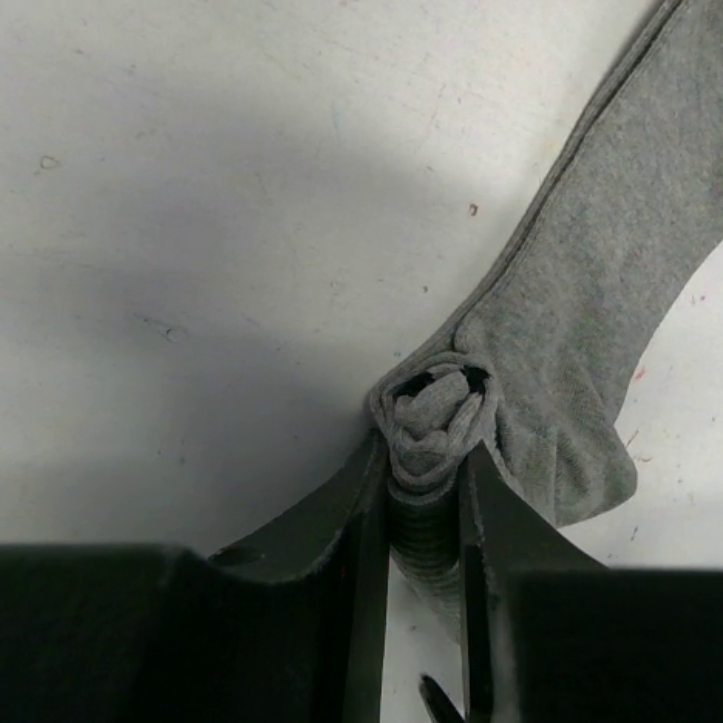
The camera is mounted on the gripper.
1. tcp to the sock at (x=683, y=135) along the approach axis, how far
(a) 41 millimeters
(b) 93 millimeters
(c) 27 millimeters
(d) 62 millimeters
(b)
2. How far laterally do the gripper fingers have to travel to be aligned with the sock at (x=683, y=135)?
(a) left 75 millimeters
(b) right 75 millimeters
(b)
